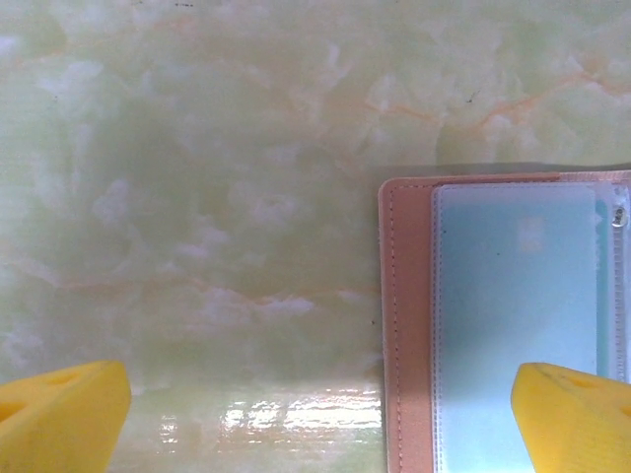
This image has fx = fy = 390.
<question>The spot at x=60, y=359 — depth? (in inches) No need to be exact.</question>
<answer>Estimated at 5 inches.</answer>
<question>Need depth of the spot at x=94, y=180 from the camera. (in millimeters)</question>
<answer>Somewhere near 121 millimeters.</answer>
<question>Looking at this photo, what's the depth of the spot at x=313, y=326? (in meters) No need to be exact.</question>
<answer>Maybe 0.13 meters.</answer>
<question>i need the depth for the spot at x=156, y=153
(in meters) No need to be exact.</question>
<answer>0.12 meters or so.</answer>
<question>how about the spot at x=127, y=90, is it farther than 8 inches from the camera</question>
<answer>nope</answer>
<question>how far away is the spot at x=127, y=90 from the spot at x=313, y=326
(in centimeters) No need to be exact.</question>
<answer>Around 10 centimeters.</answer>
